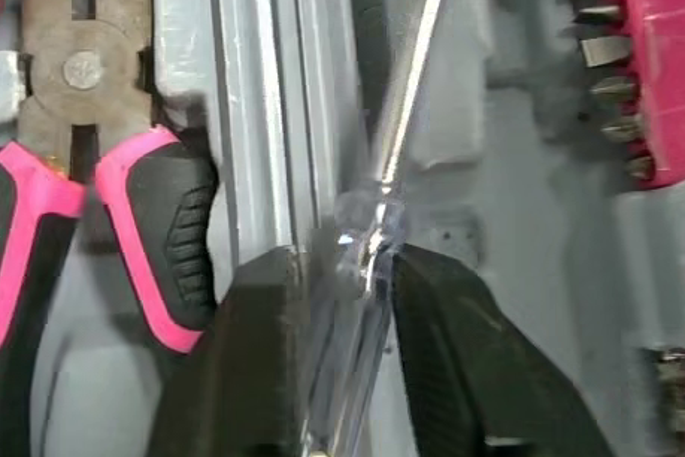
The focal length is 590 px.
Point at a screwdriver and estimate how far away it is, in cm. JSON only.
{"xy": [351, 297], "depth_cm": 9.8}
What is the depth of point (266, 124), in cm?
10.7
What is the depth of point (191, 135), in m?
0.119
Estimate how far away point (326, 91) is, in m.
0.107
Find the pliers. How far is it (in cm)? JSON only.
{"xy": [85, 3], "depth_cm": 11.5}
